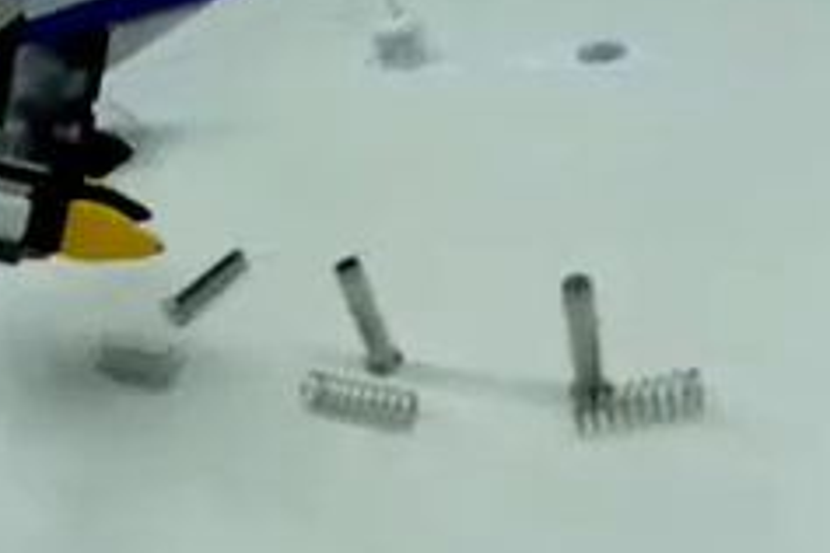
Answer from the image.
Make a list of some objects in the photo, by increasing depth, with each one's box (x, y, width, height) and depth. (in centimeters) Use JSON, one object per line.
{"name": "metal cylindrical rod", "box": [560, 273, 49, 126], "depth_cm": 24.6}
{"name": "metal spring", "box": [574, 368, 133, 66], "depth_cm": 26.1}
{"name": "metal spring", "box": [301, 371, 119, 59], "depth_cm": 31.8}
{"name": "metal cylindrical rod", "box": [336, 256, 67, 118], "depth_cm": 32.5}
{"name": "metal spring", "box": [95, 336, 91, 52], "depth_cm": 38.7}
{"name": "metal cylindrical rod", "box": [165, 248, 84, 78], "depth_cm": 40.9}
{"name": "small white device", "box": [375, 18, 56, 52], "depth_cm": 58.6}

